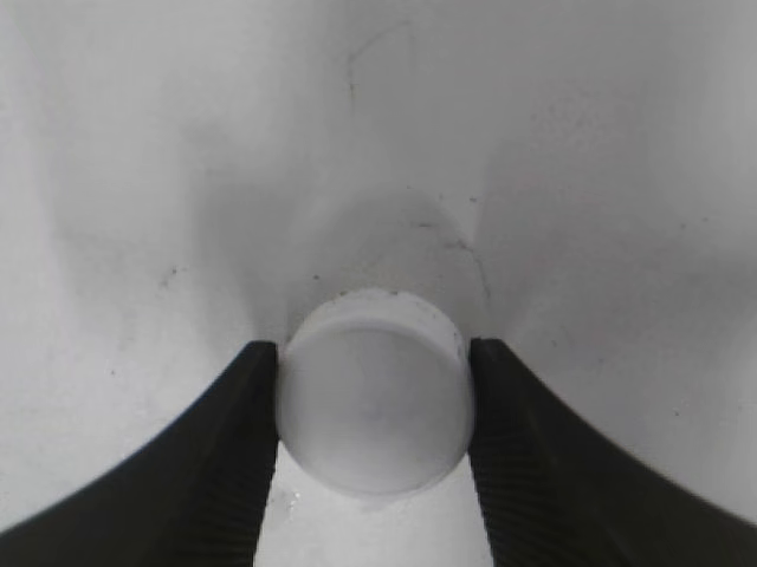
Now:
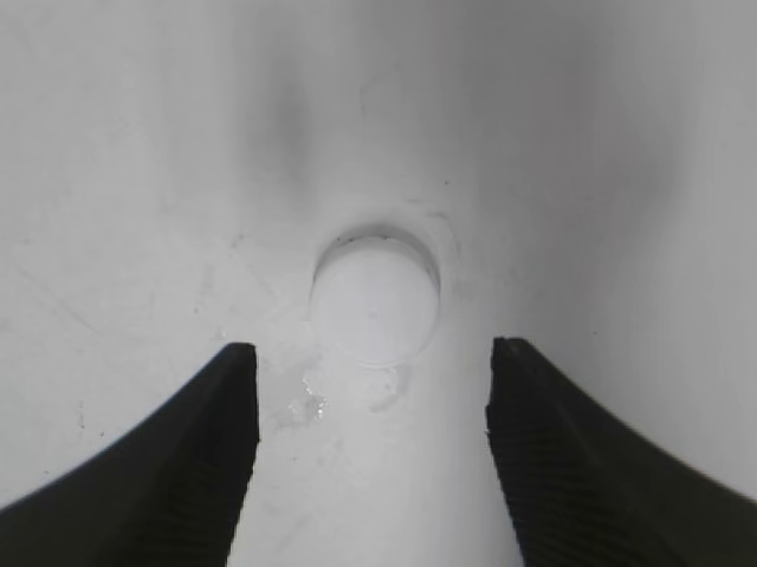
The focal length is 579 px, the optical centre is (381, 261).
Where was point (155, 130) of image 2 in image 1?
[42, 116]
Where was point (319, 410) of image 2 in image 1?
[290, 509]
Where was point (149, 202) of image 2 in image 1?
[40, 221]
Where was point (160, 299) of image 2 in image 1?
[62, 357]
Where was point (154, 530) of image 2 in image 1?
on the gripper
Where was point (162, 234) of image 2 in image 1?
[61, 267]
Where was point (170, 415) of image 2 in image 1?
on the gripper
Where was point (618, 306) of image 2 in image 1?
[717, 379]
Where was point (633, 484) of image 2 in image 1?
on the gripper
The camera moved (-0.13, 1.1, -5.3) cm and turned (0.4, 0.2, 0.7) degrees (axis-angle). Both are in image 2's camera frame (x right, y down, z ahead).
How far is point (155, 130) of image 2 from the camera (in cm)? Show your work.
In image 1: (42, 116)
Lens distortion: small
Without the rotation = (42, 116) rotated by (-0.4, -0.2, -0.7) degrees = (38, 124)
Disparity in x = 38 - 155 = -117 px
Pixels from centre = 38 - 381 = -343 px
Depth = (focal length × move right - pixels from centre × move ahead) / disparity = (579 × (-0.13) - (-343) × (-5.3)) / (-117) = (-75.27 - 1817.9) / (-117) = -1893.17 / (-117) = 16.2 cm
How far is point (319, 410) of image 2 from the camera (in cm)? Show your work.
In image 1: (290, 509)
Lens distortion: small
Without the rotation = (290, 509) rotated by (-0.4, -0.2, -0.7) degrees = (291, 515)
Disparity in y = 515 - 410 = 105 px
Pixels from centre = 515 - 261 = 254 px
Depth = (focal length × move down - pixels from centre × move ahead) / disparity = (579 × 1.1 - 254 × (-5.3)) / 105 = (636.9 - (-1346.2)) / 105 = 1983.1 / 105 = 18.9 cm
